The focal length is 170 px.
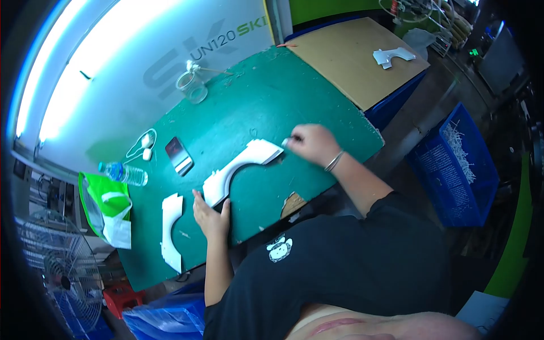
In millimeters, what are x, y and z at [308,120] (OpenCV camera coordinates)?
(93, -138, 508)

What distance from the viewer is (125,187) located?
1.807 feet

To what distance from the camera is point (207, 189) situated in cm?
47.4

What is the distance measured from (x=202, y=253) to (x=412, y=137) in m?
1.682

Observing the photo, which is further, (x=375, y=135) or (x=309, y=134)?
(x=375, y=135)

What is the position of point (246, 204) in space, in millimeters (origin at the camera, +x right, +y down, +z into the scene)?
(-88, 106, 474)

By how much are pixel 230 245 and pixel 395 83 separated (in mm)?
795

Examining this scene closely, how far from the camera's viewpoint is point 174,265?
0.433m

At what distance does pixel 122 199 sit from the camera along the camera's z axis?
48.6cm

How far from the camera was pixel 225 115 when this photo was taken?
1.832 ft

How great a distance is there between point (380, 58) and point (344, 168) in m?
0.518

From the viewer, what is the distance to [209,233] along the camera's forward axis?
41.9 centimetres

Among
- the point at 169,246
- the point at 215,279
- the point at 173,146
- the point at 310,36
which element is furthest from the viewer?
the point at 310,36

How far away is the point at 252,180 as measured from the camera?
1.601ft

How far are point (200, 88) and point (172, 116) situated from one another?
0.169 meters

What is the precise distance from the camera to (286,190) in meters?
0.472

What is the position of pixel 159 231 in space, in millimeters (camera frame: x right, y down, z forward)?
(-411, 227, 474)

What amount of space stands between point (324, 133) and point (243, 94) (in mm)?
348

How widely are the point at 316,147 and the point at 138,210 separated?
2.287 ft

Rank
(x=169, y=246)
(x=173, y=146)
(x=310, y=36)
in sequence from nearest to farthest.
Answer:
1. (x=169, y=246)
2. (x=173, y=146)
3. (x=310, y=36)

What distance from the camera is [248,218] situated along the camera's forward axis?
462mm

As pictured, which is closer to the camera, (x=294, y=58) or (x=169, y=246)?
(x=169, y=246)

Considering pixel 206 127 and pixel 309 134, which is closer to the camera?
pixel 309 134
